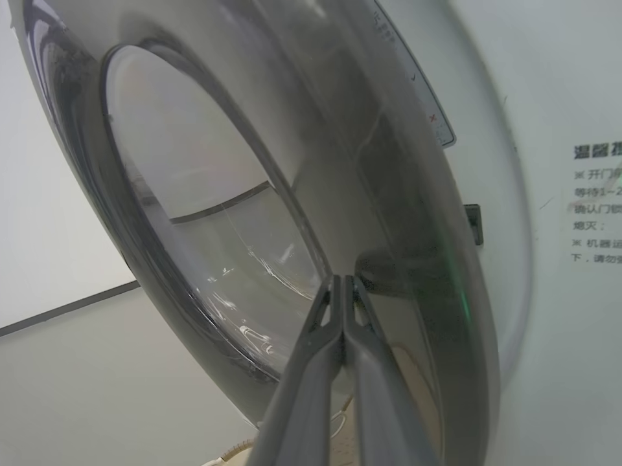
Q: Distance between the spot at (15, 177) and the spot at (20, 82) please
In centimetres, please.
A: 37.0 cm
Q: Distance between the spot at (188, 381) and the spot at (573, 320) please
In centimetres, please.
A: 89.3 cm
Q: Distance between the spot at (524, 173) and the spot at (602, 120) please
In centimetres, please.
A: 2.3 cm
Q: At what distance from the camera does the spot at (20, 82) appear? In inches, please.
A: 48.2 in
